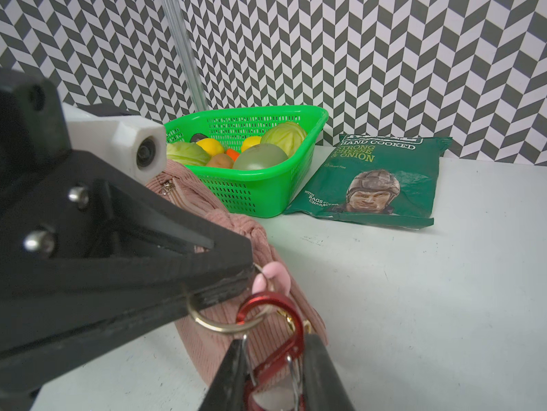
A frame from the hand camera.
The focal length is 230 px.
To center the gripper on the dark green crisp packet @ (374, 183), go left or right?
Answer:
Pretty sure it's right.
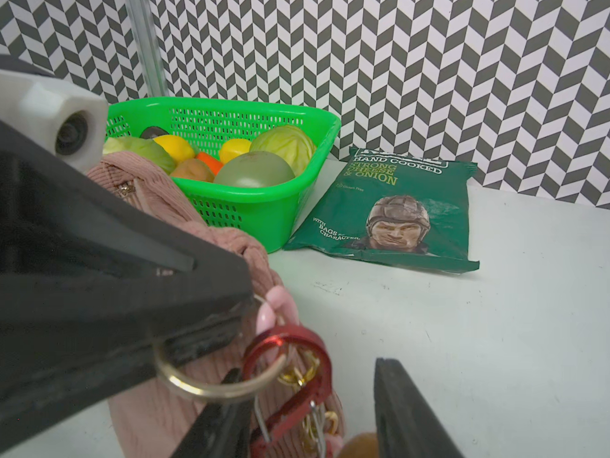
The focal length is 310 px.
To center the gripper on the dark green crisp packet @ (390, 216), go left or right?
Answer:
Pretty sure it's right.
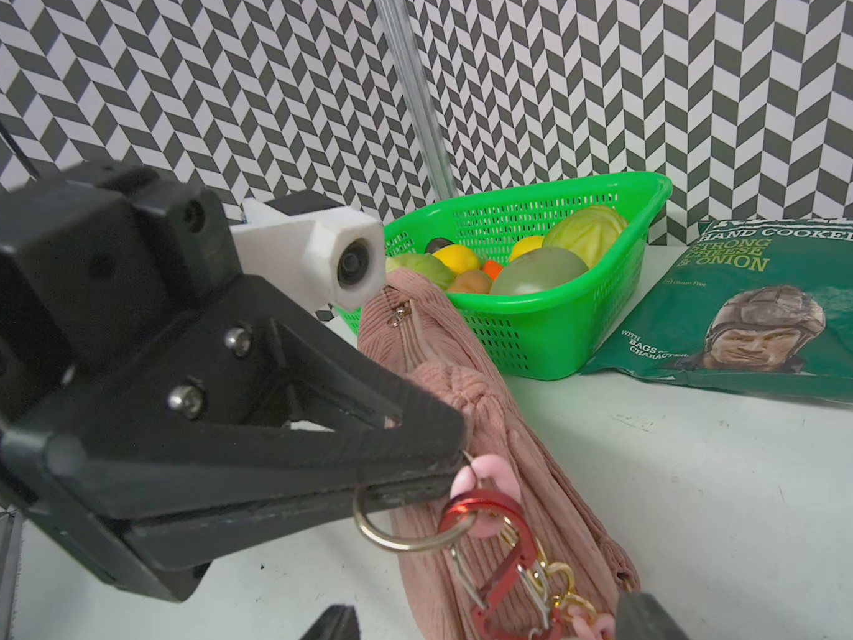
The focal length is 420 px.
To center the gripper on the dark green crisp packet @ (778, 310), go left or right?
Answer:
Pretty sure it's right.
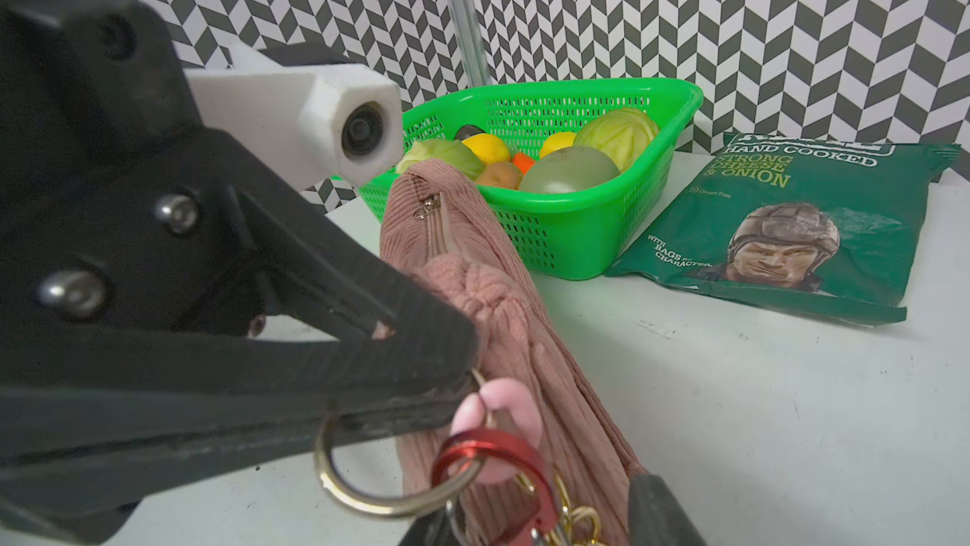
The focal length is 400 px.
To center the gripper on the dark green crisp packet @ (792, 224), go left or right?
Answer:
Pretty sure it's right.
